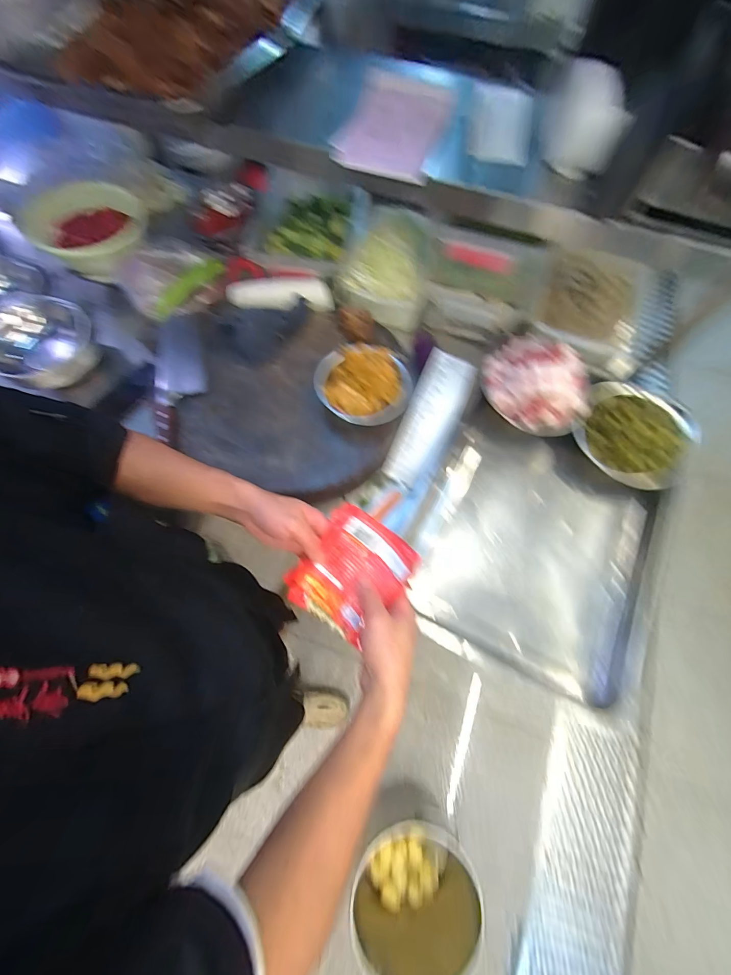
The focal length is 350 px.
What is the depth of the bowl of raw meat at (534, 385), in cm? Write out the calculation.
Edge pixels: (480, 385), (588, 385)
Actual size ≈ 19.9 cm
Apparent size = 588 - 480 = 108 px
Depth = focal length · actual size / apparent size = 350 · 19.9 / 108 = 64.5 cm
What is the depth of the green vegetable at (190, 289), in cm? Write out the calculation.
Edge pixels: (155, 315), (224, 263)
Actual size ≈ 18.1 cm
Apparent size = √((224 - 155)² + (315 - 263)²) = 86 px
Depth = focal length · actual size / apparent size = 350 · 18.1 / 86 = 73.7 cm
